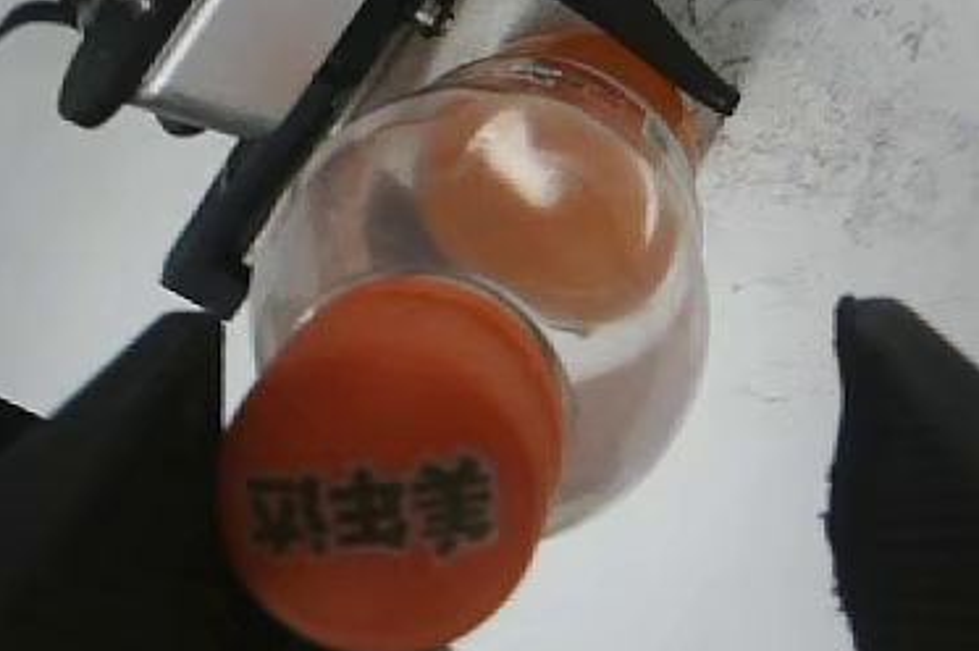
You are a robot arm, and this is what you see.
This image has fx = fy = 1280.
Test item: indicate whether the cap at <392, 458> is located left or right of the gripper. Left
whats the distance gripper tips -> the bottle 1.3 cm
